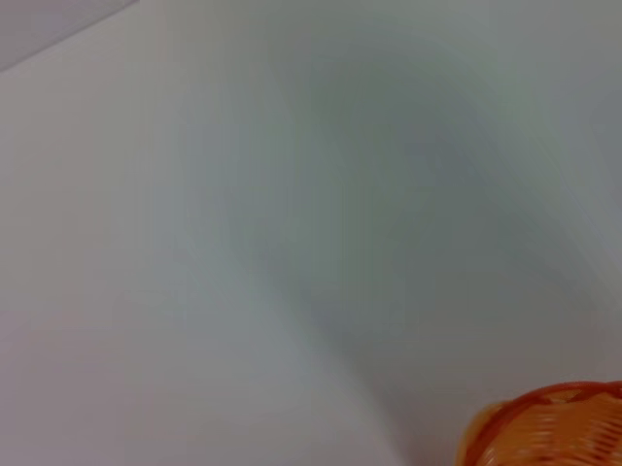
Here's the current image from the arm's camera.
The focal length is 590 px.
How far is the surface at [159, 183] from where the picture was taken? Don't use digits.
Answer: twenty-nine centimetres
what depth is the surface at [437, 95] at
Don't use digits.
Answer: thirty-two centimetres
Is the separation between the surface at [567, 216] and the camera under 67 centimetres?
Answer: yep
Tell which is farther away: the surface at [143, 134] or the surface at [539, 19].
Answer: the surface at [539, 19]
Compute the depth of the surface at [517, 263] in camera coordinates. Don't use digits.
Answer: twenty-nine centimetres
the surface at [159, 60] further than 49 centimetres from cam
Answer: nope
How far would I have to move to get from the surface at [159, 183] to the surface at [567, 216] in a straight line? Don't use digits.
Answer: twenty centimetres
